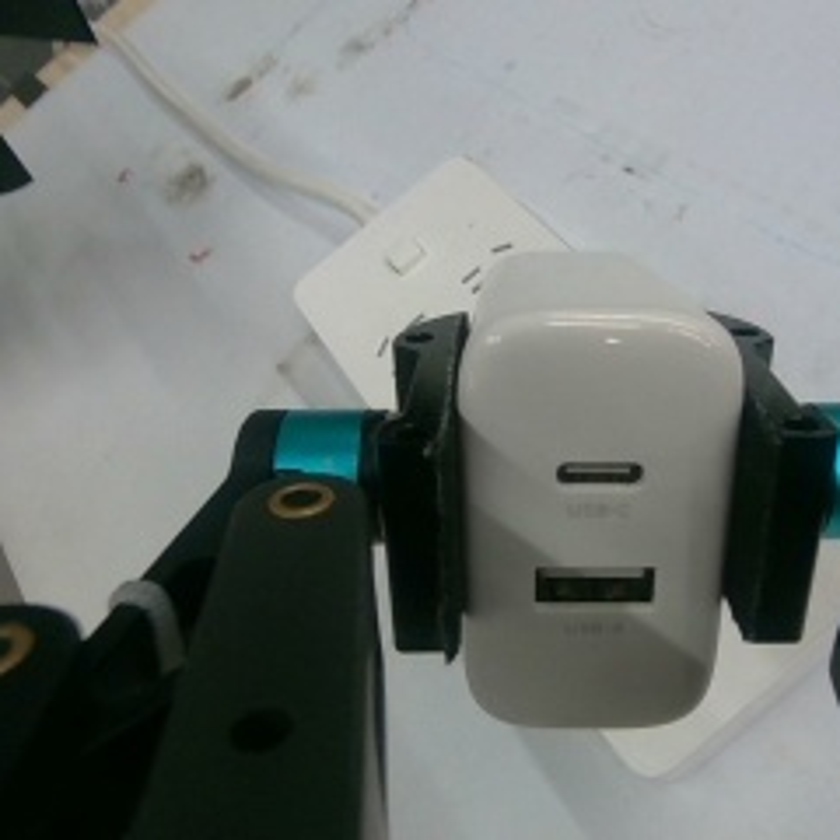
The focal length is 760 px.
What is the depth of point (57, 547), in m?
0.32
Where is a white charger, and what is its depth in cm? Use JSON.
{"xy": [600, 379], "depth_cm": 8.6}
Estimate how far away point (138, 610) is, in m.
0.07
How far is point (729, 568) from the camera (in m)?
0.10
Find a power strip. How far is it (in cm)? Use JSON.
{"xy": [397, 278], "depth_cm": 27.5}
